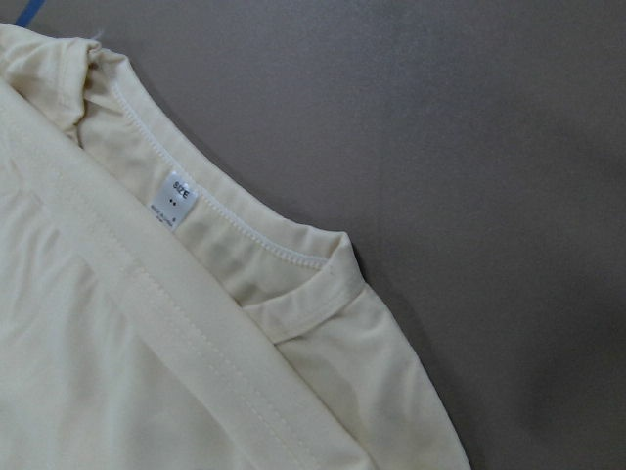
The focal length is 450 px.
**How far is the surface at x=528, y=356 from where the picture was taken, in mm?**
156

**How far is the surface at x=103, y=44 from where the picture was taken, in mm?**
238

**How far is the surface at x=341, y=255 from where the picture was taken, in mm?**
180

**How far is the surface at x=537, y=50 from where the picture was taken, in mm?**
163

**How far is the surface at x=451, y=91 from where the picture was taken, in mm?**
173

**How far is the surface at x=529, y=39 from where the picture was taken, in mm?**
164

